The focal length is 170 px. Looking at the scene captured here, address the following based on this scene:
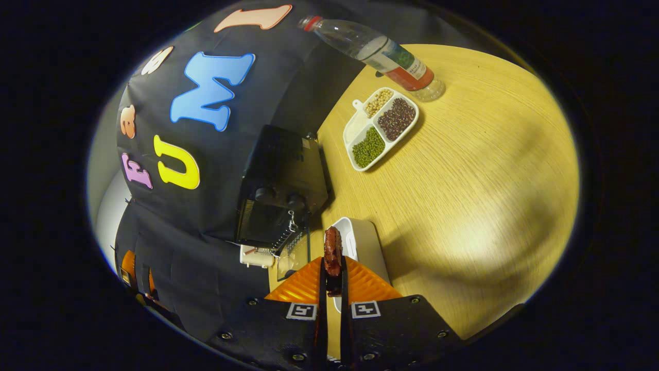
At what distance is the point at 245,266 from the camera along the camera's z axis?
91.6 centimetres

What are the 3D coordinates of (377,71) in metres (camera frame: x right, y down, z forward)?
(0.113, -0.318, 0.286)

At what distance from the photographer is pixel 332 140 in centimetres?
41.8

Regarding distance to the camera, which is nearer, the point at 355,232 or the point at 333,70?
the point at 355,232

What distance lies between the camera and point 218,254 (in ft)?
2.892

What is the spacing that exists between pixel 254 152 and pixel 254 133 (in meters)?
0.267

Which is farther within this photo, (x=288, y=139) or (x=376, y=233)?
(x=288, y=139)

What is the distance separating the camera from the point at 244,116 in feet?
1.460

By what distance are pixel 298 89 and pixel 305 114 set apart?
10.1 cm

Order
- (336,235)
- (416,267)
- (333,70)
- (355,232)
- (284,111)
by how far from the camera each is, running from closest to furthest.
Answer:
(336,235)
(416,267)
(355,232)
(333,70)
(284,111)

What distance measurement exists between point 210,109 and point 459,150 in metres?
0.667

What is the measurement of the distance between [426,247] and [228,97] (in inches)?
25.32

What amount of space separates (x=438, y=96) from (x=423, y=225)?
0.624 feet

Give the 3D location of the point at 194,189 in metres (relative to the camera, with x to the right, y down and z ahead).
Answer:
(-0.684, 0.001, 0.626)

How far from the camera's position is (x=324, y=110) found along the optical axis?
1.559 ft

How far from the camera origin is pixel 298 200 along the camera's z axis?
311 millimetres

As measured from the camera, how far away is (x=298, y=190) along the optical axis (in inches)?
12.05

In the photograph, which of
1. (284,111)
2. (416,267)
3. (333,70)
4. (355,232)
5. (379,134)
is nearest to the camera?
(416,267)

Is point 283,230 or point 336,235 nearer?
point 336,235

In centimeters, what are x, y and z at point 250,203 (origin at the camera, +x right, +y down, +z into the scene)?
(-16.8, 3.5, 32.0)

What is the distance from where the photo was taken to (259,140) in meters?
0.334

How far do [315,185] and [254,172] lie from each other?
0.121m

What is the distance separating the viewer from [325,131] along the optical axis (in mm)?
481
